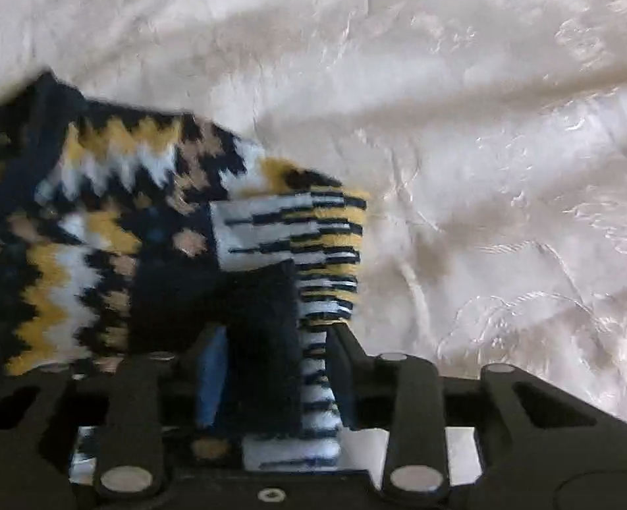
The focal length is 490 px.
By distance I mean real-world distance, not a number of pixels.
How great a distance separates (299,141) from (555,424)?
17.9cm

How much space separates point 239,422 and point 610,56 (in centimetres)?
33.4

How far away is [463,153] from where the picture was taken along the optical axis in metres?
0.232

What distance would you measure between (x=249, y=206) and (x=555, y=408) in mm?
153

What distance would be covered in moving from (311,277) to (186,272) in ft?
0.163

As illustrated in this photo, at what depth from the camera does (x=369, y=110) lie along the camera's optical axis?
0.240 m

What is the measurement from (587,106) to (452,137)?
0.097 meters

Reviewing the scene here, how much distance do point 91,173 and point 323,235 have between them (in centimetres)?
10.9

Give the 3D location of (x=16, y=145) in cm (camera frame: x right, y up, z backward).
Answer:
(-14.7, 5.3, -20.7)

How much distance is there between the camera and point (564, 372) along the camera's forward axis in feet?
0.636

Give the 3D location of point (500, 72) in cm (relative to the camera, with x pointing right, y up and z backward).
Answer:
(11.4, 10.6, -26.4)

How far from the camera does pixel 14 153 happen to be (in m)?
0.205

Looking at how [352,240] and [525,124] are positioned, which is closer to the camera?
[352,240]

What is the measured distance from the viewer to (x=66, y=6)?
25.5 centimetres

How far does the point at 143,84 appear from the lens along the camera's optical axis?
233 mm

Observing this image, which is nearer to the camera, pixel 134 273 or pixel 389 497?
pixel 389 497

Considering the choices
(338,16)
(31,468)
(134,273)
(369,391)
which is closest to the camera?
(31,468)

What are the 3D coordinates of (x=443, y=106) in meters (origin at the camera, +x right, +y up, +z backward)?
(0.070, 0.077, -0.246)

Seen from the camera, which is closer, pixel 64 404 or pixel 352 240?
pixel 64 404

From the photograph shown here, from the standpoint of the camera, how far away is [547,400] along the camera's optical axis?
0.081 meters

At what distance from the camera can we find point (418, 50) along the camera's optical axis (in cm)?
26.5

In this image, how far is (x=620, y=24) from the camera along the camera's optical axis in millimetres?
311

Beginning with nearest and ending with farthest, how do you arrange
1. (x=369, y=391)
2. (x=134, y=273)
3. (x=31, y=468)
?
(x=31, y=468), (x=369, y=391), (x=134, y=273)
